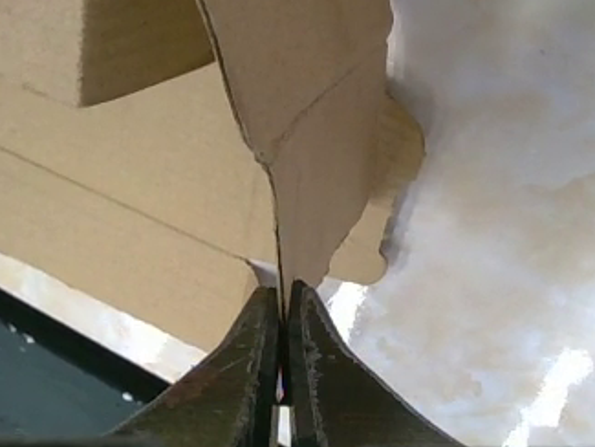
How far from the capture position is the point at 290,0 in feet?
0.41

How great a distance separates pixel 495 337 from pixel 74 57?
0.16 m

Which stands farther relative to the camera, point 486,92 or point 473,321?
point 473,321

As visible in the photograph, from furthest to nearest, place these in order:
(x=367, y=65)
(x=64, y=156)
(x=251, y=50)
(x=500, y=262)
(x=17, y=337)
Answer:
(x=17, y=337) > (x=64, y=156) > (x=500, y=262) > (x=367, y=65) > (x=251, y=50)

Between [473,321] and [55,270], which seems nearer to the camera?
[473,321]

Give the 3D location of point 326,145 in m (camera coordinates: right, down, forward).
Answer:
(0.006, -0.016, 0.148)

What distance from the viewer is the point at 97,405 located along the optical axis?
32.7cm

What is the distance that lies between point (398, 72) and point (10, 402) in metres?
0.27

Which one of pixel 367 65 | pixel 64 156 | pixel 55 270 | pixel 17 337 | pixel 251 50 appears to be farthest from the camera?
pixel 17 337

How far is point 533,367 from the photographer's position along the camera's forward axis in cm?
21.8

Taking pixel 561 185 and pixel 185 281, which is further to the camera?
pixel 185 281

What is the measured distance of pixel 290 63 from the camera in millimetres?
125

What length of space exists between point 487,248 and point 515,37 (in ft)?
0.20

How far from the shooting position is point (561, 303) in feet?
0.66

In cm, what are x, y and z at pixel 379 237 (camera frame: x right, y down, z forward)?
(2.5, 0.4, 21.5)

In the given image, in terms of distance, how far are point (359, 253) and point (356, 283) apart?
0.01m

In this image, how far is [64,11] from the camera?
0.11m

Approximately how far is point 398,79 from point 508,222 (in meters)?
0.05

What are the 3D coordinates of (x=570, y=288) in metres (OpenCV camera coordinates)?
(0.076, 0.018, 0.199)

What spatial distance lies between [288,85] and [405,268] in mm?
108

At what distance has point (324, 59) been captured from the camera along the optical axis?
0.14 metres

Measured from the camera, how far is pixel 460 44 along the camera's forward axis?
17.8cm

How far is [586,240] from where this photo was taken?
7.48 inches
